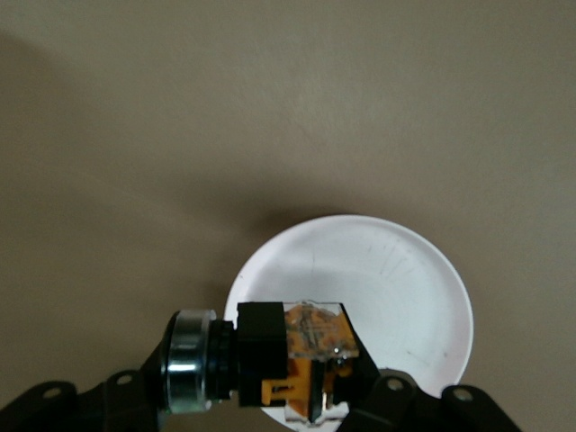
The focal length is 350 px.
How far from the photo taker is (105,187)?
26.8 centimetres

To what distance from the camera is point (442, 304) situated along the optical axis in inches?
10.35

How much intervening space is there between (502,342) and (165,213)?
0.283m

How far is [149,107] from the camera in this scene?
255 millimetres

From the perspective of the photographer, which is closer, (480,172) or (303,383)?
(303,383)

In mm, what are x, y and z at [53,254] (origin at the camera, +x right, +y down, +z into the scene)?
(-194, 30, 282)

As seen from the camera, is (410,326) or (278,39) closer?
(278,39)

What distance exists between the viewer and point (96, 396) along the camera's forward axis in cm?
10.6

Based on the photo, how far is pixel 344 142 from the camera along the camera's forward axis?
0.251 metres

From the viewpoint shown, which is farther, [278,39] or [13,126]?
[13,126]

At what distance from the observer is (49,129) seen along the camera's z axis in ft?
0.860

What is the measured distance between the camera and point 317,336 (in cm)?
12.5

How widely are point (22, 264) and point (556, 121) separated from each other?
422 millimetres

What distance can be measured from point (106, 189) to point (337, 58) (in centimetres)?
19.8

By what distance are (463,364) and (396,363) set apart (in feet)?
0.159

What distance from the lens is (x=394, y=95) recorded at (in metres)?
0.242

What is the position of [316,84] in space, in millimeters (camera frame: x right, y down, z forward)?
(18, -94, 244)

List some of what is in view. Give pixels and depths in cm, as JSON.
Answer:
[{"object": "plate", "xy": [396, 287], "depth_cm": 26.7}, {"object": "orange switch", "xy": [293, 356], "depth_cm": 11.5}]
